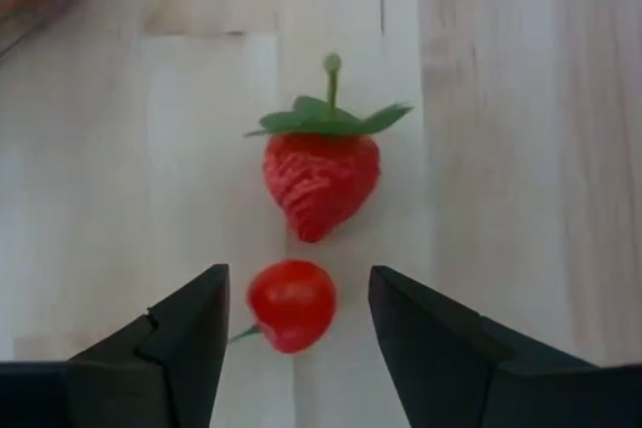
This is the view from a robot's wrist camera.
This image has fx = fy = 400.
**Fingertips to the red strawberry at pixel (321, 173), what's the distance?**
3.1 centimetres.

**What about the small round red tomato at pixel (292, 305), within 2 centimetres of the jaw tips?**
Yes.

